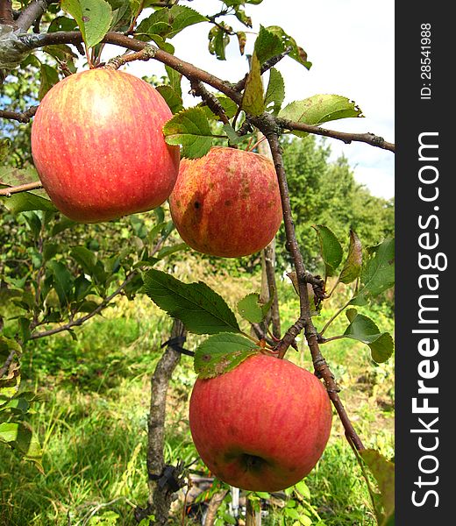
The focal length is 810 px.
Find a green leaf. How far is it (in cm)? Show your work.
Position in the image: (190, 303)
Endpoints: (145, 279), (239, 330)
Apparent size = √((239 - 145)² + (330 - 279)²) = 107 px
Physical size ≈ 6.2 cm
Distance = focal length × physical size / apparent size = 810 × 6.2 / 107 = 46.9 cm
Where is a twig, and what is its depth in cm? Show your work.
Position in the image: (203, 79)
Endpoints: (27, 37), (393, 150)
Apparent size = √((393 - 27)² + (150 - 37)²) = 383 px
Physical size ≈ 20.6 cm
Distance = focal length × physical size / apparent size = 810 × 20.6 / 383 = 43.6 cm
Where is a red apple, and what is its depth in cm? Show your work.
Position in the image: (103, 146)
Endpoints: (81, 73), (124, 213)
Apparent size = √((124 - 81)² + (213 - 73)²) = 146 px
Physical size ≈ 7.6 cm
Distance = focal length × physical size / apparent size = 810 × 7.6 / 146 = 42.2 cm
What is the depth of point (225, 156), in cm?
51.8
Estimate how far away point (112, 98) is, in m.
0.41
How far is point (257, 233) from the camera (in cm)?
52.4
